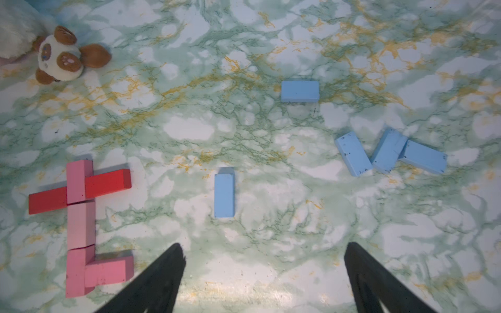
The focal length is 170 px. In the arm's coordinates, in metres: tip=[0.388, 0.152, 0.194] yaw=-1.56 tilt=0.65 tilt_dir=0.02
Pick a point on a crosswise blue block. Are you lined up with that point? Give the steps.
Crosswise blue block: pixel (223, 179)
Where the gripper would land if lowered straight down: (261, 211)
Gap right in the image ≈ -0.059 m
Gap up in the image ≈ 0.045 m
Image right, in the arm's axes = (cos(yaw), sin(yaw)) = (cos(-1.56), sin(-1.56)) = (0.011, -1.000)
Image up, in the arm's axes = (-sin(yaw), cos(yaw)) = (1.000, 0.011)
Move = gap right × image right + gap up × image up = -0.059 × (0.011, -1.000) + 0.045 × (1.000, 0.011) = (0.044, 0.059) m
Target = tip + move = (0.388, 0.152) + (0.044, 0.059) = (0.432, 0.211) m
Length of the move = √(0.044² + 0.059²) = 0.074 m
Lined up (within 0.02 m)? 0.074 ≥ 0.02, so no
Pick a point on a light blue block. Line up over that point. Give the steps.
Light blue block: pixel (418, 155)
Where the gripper would land if lowered straight down: (261, 211)
Gap right in the image ≈ 0.238 m
Gap up in the image ≈ 0.081 m
Image right, in the arm's axes = (cos(yaw), sin(yaw)) = (cos(-1.56), sin(-1.56)) = (0.011, -1.000)
Image up, in the arm's axes = (-sin(yaw), cos(yaw)) = (1.000, 0.011)
Move = gap right × image right + gap up × image up = 0.238 × (0.011, -1.000) + 0.081 × (1.000, 0.011) = (0.084, -0.237) m
Target = tip + move = (0.388, 0.152) + (0.084, -0.237) = (0.472, -0.085) m
Length of the move = √(0.084² + (-0.237)²) = 0.251 m
Already lined up (within 0.02 m)? 0.251 ≥ 0.02, so no
